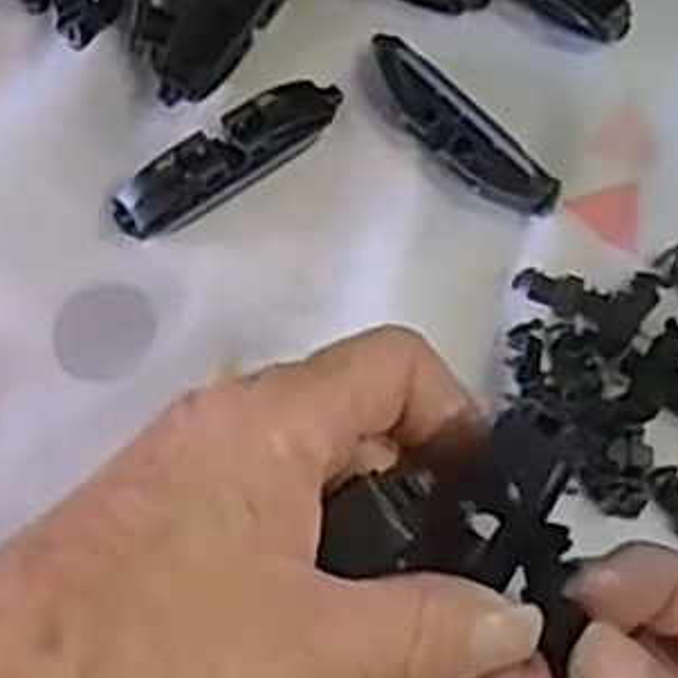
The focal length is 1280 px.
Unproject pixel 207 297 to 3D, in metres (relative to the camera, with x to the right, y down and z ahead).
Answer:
(-0.041, -0.013, 0.401)

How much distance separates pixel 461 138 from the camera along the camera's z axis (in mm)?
401

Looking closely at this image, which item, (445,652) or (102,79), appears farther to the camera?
(102,79)

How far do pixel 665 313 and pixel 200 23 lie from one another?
0.177 meters

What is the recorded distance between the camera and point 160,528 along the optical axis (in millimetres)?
244

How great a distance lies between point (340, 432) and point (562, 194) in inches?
6.78

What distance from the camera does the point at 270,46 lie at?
433mm

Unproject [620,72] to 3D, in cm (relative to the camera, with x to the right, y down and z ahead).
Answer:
(9.4, -8.9, 41.8)

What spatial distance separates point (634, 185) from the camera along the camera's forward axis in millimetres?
405

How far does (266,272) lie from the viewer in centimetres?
40.3

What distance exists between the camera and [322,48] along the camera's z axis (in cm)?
42.8

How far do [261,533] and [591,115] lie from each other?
0.730 ft

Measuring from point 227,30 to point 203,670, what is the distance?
0.244m

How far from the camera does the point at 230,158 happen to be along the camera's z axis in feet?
1.319

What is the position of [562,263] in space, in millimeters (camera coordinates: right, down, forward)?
(70, -23, 396)

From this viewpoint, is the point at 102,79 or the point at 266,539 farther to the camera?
the point at 102,79

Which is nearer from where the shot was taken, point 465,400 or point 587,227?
point 465,400

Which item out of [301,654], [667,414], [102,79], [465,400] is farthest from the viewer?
[102,79]

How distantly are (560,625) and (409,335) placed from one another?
2.71 inches

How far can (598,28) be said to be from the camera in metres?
0.417

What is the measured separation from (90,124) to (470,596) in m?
0.228

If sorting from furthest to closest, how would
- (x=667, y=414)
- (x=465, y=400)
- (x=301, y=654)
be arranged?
(x=667, y=414) > (x=465, y=400) > (x=301, y=654)

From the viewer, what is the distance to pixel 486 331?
39.0 cm
